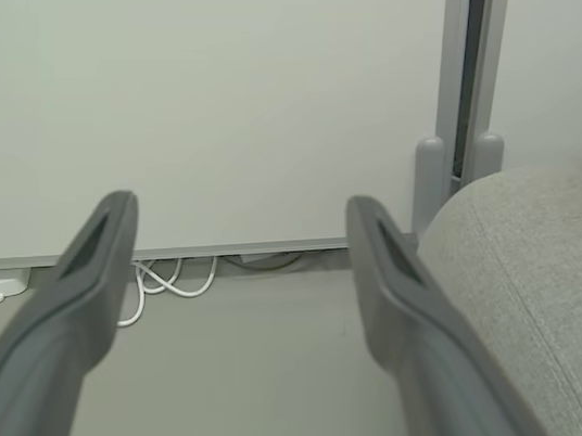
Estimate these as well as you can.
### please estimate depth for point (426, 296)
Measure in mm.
Around 81 mm.

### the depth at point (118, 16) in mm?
Around 646 mm.

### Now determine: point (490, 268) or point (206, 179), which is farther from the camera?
Point (206, 179).

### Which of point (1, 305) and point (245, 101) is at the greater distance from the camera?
Point (1, 305).

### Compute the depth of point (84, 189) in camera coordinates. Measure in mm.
Around 780 mm.

